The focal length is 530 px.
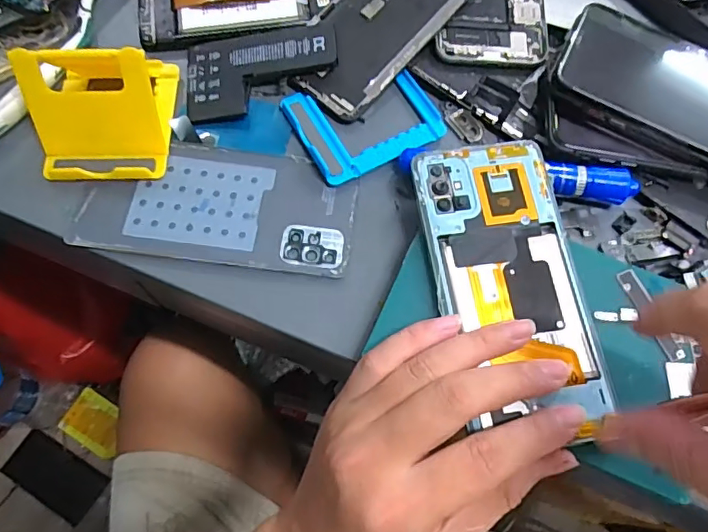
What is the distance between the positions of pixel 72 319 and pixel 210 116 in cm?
64.2

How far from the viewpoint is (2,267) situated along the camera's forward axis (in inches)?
28.66

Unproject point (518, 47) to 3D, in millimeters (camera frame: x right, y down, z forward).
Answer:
(107, -141, 342)

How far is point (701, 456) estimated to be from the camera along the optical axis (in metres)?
0.172

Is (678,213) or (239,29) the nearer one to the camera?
(678,213)

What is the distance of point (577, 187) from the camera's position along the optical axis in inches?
11.79

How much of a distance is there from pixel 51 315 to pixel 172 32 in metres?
0.623

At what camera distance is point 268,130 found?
12.72 inches

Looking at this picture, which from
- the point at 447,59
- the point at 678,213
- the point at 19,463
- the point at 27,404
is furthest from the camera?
the point at 19,463

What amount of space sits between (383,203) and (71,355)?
0.713 metres

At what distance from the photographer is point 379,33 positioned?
0.335 metres

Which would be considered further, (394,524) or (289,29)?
(289,29)

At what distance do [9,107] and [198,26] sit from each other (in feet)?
0.403

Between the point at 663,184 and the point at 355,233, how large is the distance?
18.6 cm

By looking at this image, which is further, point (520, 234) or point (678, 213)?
point (678, 213)

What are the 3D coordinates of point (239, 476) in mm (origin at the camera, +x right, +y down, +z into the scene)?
(-102, 188, 470)

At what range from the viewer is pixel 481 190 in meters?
0.286

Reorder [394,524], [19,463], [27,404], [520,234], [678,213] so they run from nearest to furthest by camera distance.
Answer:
[394,524]
[520,234]
[678,213]
[27,404]
[19,463]

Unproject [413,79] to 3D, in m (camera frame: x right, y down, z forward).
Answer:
(0.038, -0.118, 0.335)

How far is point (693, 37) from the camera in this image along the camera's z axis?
334 mm

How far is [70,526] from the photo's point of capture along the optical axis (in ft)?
2.847

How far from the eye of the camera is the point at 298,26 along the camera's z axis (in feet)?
1.105

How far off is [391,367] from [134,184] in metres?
0.182
